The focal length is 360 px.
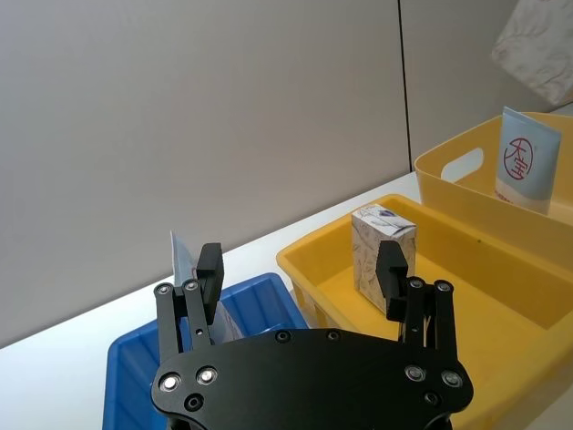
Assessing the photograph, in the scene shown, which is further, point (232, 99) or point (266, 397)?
point (232, 99)

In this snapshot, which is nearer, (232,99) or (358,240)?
(358,240)

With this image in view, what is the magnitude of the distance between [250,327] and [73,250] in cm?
24.6

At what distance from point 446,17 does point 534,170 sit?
315 millimetres

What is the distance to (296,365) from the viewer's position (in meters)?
0.106

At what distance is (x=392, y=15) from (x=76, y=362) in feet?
1.910

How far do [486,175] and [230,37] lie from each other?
0.360m

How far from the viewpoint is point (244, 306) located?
379 mm

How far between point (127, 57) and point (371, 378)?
392mm

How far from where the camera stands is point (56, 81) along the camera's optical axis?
35.7 centimetres

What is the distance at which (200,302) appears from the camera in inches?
5.65

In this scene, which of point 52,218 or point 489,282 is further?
point 52,218

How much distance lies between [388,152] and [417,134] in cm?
5.8

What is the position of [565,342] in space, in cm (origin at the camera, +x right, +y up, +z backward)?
(17.8, -8.1, -22.6)

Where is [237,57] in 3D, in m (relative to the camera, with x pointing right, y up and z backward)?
(-0.057, 0.182, -0.414)

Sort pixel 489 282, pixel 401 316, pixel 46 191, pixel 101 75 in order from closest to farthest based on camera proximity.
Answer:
pixel 401 316, pixel 489 282, pixel 101 75, pixel 46 191

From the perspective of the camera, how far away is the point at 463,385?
100 millimetres

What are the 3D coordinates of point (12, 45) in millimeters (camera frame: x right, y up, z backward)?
(-256, 159, -332)

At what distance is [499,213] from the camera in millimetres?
298

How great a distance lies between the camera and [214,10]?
38.2cm

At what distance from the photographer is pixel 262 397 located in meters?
0.098

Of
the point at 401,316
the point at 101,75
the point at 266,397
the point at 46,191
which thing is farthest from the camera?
the point at 46,191

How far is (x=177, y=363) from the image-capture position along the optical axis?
0.359 ft
